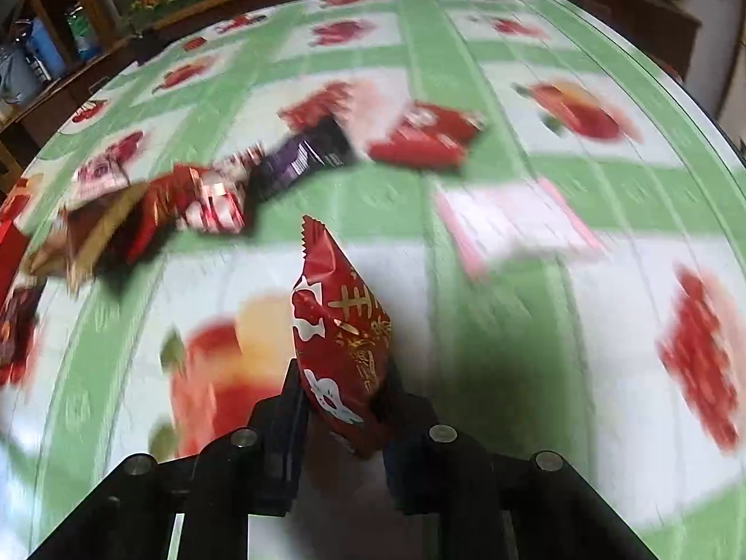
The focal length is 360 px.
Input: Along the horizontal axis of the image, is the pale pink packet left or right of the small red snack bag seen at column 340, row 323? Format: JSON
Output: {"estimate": "right"}
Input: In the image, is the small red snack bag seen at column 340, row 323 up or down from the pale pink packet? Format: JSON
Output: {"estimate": "down"}
